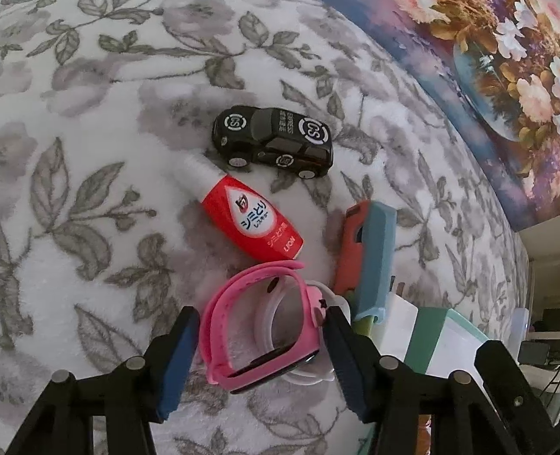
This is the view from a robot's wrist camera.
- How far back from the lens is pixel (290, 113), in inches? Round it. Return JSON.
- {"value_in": 5}
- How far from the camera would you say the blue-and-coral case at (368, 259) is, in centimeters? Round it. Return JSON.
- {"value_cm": 13}
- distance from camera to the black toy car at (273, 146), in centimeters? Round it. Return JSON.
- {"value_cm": 14}
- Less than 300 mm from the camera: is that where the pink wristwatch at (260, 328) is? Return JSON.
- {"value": true}
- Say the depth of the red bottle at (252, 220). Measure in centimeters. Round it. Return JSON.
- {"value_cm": 12}
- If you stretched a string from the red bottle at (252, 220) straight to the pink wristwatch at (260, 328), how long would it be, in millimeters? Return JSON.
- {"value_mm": 52}
